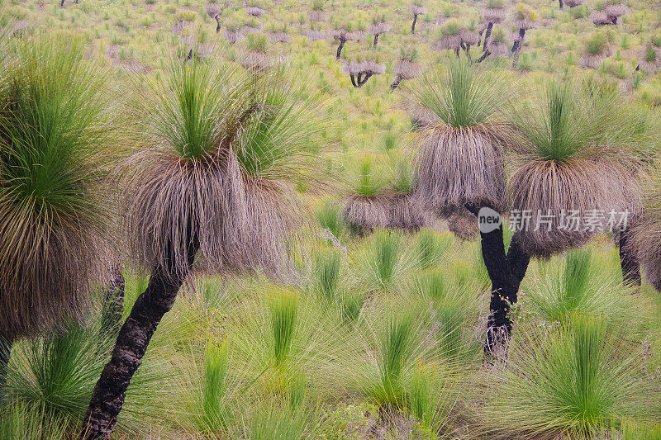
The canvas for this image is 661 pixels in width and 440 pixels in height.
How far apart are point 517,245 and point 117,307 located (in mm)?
4430

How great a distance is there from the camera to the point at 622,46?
136 ft

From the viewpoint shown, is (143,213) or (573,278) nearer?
(143,213)

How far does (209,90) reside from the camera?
5656 mm

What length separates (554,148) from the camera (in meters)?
8.84

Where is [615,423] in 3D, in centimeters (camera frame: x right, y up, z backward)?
(205, -147, -722)

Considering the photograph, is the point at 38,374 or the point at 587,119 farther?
the point at 587,119

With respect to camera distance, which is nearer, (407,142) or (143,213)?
(143,213)

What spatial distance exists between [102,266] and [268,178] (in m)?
1.09

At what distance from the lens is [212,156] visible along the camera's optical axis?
223 inches

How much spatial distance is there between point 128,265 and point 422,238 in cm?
1098

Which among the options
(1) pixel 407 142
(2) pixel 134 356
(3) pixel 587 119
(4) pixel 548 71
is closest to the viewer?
(2) pixel 134 356

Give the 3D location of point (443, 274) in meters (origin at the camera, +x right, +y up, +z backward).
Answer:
(1.54, -0.74, -13.72)

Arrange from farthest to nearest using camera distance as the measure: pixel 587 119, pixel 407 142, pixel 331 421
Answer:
pixel 407 142 > pixel 587 119 > pixel 331 421

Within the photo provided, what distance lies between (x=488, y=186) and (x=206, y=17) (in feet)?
156

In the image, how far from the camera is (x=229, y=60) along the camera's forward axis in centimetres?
633

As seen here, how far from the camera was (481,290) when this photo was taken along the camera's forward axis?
535 inches

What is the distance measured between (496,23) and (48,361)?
47.6m

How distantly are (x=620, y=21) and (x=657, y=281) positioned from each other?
4793cm

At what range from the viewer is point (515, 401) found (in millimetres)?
8086

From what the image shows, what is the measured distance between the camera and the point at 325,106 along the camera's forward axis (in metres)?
6.45

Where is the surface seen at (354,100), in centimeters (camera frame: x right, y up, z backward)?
(83, 423, -3544)

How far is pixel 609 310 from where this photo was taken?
1149 cm
